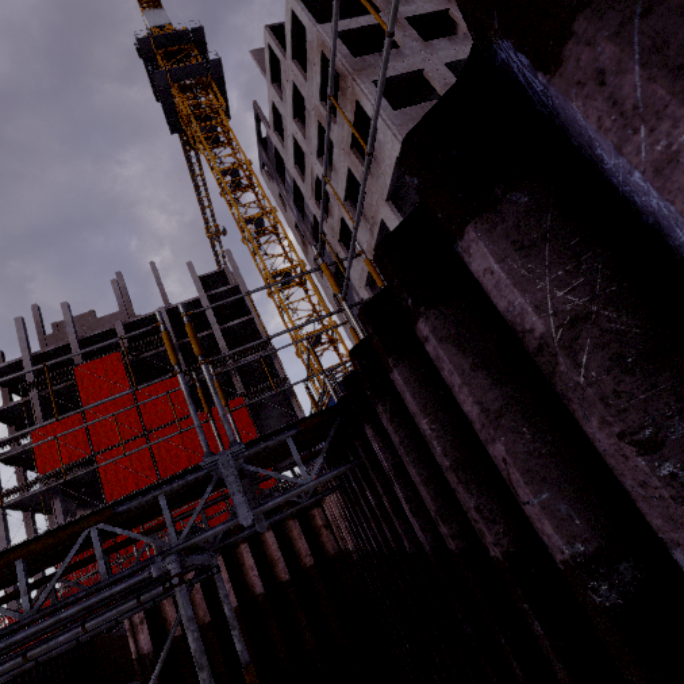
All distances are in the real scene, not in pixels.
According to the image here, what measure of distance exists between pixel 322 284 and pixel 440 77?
65.6 feet

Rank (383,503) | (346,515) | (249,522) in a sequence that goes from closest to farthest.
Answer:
(249,522) → (383,503) → (346,515)

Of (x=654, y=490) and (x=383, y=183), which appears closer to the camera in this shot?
(x=654, y=490)

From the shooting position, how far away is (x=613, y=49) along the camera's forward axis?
671 millimetres

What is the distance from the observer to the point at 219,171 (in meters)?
31.7

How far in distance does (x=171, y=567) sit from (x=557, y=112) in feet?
10.7

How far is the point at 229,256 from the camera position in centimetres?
4400

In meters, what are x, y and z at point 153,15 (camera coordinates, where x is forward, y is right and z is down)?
(39.39, -17.37, -29.95)

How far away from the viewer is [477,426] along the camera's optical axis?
1.51 metres

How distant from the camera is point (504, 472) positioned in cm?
146

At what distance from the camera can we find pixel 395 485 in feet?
9.28

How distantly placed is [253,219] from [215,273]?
951 inches

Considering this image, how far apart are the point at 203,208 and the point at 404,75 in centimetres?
4986

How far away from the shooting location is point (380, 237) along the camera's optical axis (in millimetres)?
24568

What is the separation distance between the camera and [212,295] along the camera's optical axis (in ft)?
140

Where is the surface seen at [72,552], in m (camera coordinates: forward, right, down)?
(2.97, -1.88, 1.46)

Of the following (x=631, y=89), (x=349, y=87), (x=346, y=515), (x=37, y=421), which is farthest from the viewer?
(x=37, y=421)

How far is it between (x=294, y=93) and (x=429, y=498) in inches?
1224

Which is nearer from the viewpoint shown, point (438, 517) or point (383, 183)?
point (438, 517)

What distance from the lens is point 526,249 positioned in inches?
41.7

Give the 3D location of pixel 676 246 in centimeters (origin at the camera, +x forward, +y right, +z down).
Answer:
(80, 61, -17)

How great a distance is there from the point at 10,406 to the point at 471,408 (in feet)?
148

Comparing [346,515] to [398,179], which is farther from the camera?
[398,179]
